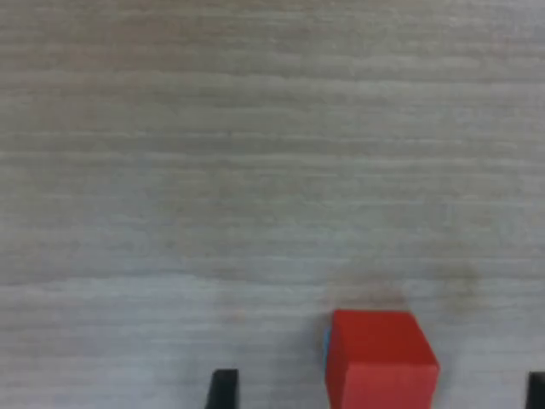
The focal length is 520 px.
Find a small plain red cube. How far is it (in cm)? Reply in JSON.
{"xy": [383, 365], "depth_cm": 14.1}
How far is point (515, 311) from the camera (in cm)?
16.7
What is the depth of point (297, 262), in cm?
15.7
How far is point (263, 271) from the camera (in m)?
0.158
